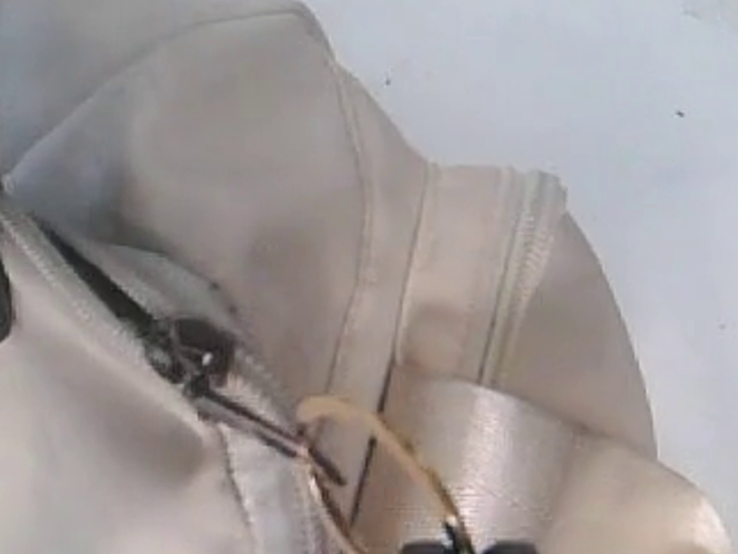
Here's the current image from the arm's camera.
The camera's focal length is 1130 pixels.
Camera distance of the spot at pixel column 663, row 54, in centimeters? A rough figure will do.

36

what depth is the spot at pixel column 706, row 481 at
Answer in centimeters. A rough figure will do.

33

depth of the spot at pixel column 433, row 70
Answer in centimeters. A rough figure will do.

38

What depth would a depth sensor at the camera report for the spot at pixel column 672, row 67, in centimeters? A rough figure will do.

36

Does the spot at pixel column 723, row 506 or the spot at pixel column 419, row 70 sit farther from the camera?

spot at pixel column 419, row 70

